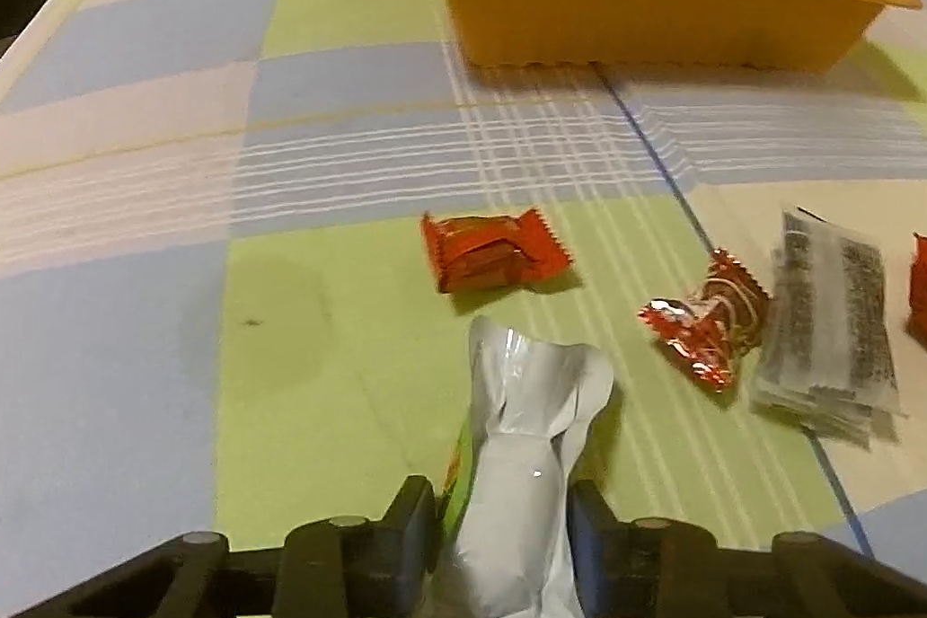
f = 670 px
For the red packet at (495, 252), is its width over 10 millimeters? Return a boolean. true
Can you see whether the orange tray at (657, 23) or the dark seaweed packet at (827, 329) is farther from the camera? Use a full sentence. Of the orange tray at (657, 23) and the dark seaweed packet at (827, 329), the one sitting further away is the orange tray.
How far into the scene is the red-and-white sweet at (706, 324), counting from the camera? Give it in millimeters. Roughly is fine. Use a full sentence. The red-and-white sweet at (706, 324) lies at roughly 197 millimeters from the camera.
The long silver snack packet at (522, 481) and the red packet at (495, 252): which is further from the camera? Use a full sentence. Measured from the camera, the farther of the long silver snack packet at (522, 481) and the red packet at (495, 252) is the red packet.
